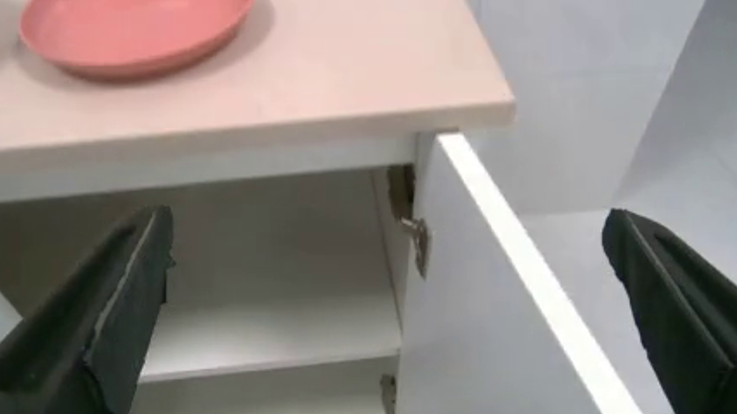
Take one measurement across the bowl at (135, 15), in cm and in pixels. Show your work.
Real size ≈ 16.6 cm
Opposite edges: (20, 30), (252, 1)
Apparent size = √((252 − 20)² + (30 − 1)²) = 234 px
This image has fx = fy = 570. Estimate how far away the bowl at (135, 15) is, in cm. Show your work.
Depth = focal length × real size ÷ apparent size = 570 × 16.6 ÷ 234 = 40.4 cm
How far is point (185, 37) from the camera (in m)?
0.410
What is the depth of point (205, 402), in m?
0.899
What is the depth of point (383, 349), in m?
0.655
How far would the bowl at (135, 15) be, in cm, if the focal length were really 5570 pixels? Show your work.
Depth = focal length × real size ÷ apparent size = 5570 × 16.6 ÷ 234 = 395.1 cm
